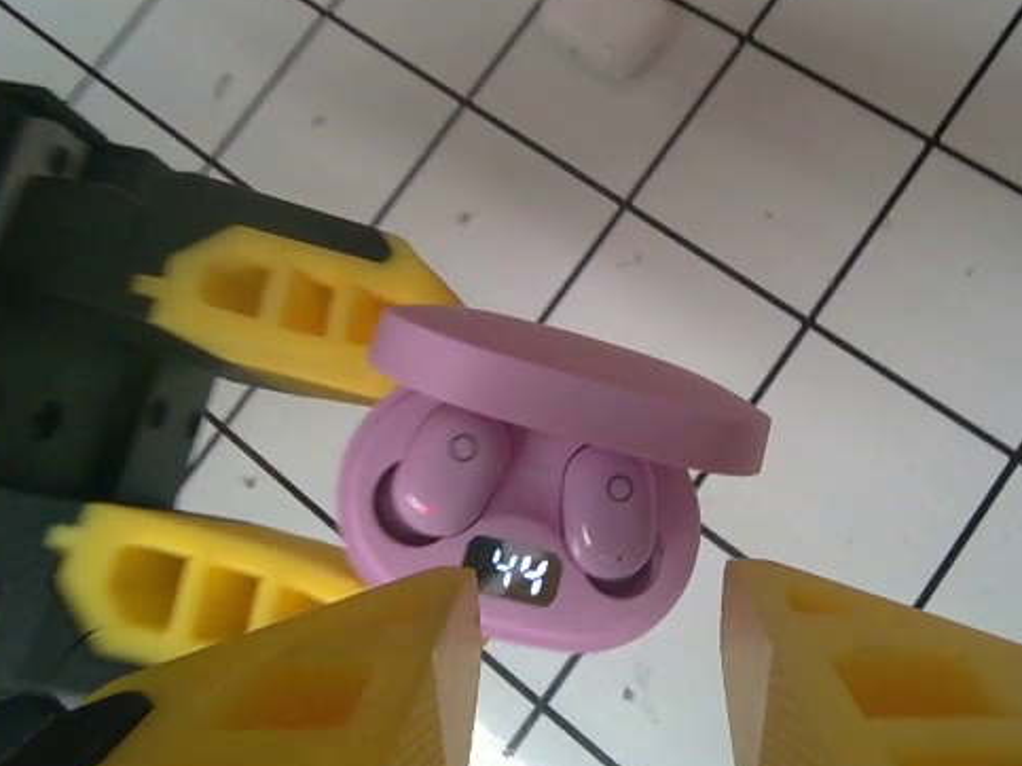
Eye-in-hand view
The display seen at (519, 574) remains still. In the picture, must the lilac charging case seen at (566, 390) travel down or up to get to it? down
What is the camera-frame offset (left/right, up/down, forward/back) of the lilac charging case seen at (566, 390) relative to the earbud seen at (608, 485)? left: 0.6 centimeters, then up: 1.7 centimeters, then back: 2.5 centimeters
